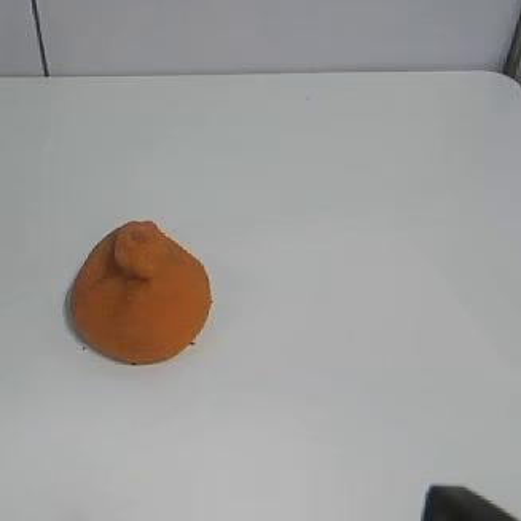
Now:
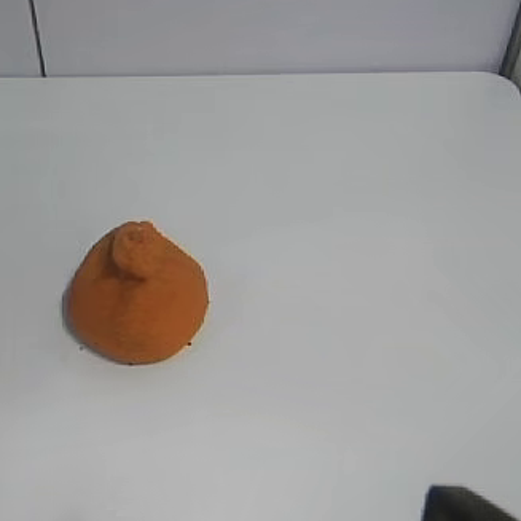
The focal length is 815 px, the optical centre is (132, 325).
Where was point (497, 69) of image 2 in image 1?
[501, 68]
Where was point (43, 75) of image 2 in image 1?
[46, 75]
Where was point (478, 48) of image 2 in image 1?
[482, 47]
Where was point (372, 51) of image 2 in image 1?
[375, 51]
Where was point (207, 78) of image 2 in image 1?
[210, 78]
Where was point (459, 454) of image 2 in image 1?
[463, 455]
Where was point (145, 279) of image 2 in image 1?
[148, 279]
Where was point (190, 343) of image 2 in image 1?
[193, 342]
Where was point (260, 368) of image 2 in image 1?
[263, 368]
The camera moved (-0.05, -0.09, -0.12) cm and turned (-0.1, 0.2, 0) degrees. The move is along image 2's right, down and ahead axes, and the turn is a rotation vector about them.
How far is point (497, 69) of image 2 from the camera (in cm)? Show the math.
Match in image 1: (501, 68)
Lens distortion: small
With the camera's turn undone = (501, 68) rotated by (0.1, -0.2, 0) degrees = (498, 67)
Shift in y = 67 - 69 = -2 px, too small to triangulate
Depth: about 66.2 cm
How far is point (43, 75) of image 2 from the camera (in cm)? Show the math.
Match in image 1: (46, 75)
Lens distortion: small
With the camera's turn undone = (46, 75) rotated by (0.1, -0.2, 0) degrees = (43, 73)
Shift in y = 73 - 75 = -2 px, too small to triangulate
Depth: about 69.2 cm
